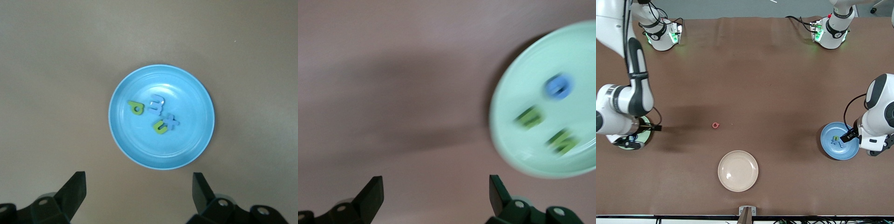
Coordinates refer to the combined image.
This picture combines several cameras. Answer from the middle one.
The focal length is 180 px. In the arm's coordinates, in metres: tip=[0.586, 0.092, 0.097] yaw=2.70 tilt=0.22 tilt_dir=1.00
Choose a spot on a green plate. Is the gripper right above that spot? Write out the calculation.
Green plate: pixel (508, 135)
Going straight down, the gripper lands at: (441, 131)
Gap right in the picture ≈ 0.091 m
Gap up in the picture ≈ 0.000 m
Picture right, in the arm's axes = (cos(yaw), sin(yaw)) = (cos(2.70), sin(2.70)) = (-0.904, 0.427)
Picture up, in the arm's axes = (-sin(yaw), cos(yaw)) = (-0.427, -0.904)
Move = gap right × picture right + gap up × picture up = 0.091 × (-0.904, 0.427) + 0.000 × (-0.427, -0.904) = (-0.082, 0.039) m
Target = tip + move = (0.586, 0.092) + (-0.082, 0.039) = (0.504, 0.131) m
Length of the move = √((-0.082)² + 0.039²) = 0.091 m
Lined up (within 0.02 m)? 0.091 ≥ 0.02, so no
